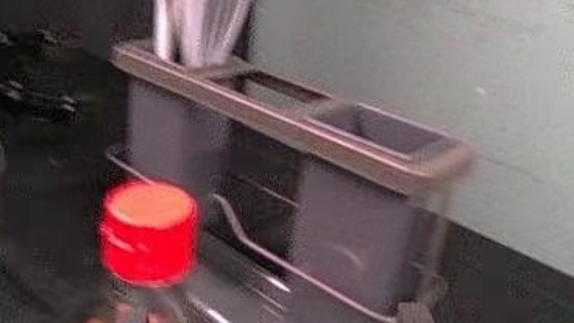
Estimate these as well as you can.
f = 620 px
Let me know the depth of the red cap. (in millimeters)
The camera is 193 millimeters from the red cap.
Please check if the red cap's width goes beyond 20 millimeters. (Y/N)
Y
